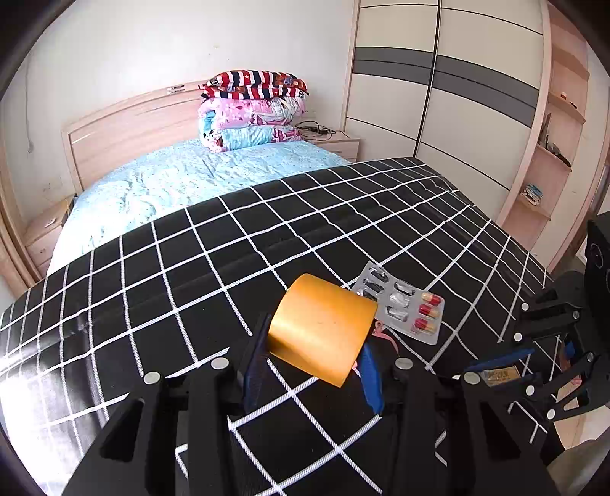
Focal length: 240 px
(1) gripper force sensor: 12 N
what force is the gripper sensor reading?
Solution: The gripper force sensor reads 12 N.
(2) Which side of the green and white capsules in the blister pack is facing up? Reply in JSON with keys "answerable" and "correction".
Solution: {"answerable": false, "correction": "The capsules visible in the blister pack are red and yellowish, not green and white."}
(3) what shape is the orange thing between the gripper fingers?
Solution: a short cylinder
(4) How far away does the wardrobe near (458,115) sit from the point where this was shot?
Solution: The camera's distance to the wardrobe near (458,115) comes out to 117.9 cm.
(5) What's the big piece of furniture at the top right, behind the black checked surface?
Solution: It's a cream wardrobe with a dark grey band across its doors.
